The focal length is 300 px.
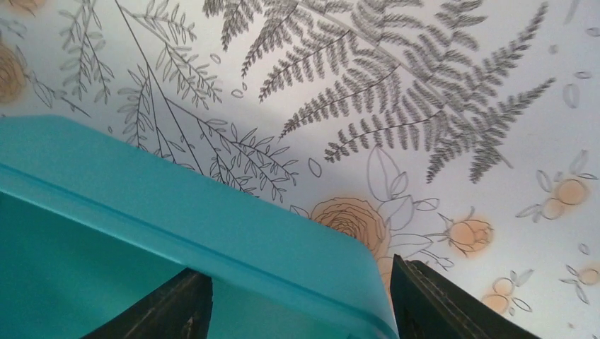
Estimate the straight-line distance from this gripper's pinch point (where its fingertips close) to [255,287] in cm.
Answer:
1.8

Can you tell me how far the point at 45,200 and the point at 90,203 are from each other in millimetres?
11

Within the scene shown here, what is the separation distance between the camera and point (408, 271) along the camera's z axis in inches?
3.41

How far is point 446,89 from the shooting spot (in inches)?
4.85

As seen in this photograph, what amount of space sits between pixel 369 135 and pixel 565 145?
0.081 m

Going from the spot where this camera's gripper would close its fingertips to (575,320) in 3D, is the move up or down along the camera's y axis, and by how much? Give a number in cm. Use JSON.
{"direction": "down", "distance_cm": 3.6}

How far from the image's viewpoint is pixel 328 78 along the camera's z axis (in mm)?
125

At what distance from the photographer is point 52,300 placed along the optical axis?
0.158 metres

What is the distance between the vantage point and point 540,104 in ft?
0.399

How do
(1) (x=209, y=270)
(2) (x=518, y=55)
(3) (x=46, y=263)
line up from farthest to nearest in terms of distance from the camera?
(3) (x=46, y=263) > (2) (x=518, y=55) > (1) (x=209, y=270)

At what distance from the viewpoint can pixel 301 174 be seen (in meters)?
0.136

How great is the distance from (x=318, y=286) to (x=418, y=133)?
7.7 cm

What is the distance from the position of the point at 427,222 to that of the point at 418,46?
0.075 meters

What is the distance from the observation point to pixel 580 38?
11.5 cm

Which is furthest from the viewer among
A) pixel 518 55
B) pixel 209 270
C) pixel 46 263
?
pixel 46 263

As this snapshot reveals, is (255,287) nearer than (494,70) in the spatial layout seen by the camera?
Yes

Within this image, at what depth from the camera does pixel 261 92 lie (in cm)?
12.9

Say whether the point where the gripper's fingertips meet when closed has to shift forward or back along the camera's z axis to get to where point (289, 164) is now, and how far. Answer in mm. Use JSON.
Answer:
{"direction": "forward", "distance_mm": 40}

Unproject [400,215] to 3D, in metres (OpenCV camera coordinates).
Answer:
(0.045, 0.019, 0.137)

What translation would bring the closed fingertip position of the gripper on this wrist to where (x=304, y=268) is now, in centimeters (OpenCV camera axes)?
(-0.1, -0.3, 0.3)

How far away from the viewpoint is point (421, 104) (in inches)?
4.93

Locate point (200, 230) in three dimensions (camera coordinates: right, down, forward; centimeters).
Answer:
(-3.2, 1.8, 9.5)

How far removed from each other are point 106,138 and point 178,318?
96 mm

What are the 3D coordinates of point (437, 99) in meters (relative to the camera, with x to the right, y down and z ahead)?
(0.056, -0.030, 0.124)

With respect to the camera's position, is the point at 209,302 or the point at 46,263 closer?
the point at 209,302

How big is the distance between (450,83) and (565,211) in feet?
0.253

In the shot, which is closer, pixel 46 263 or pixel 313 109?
pixel 313 109
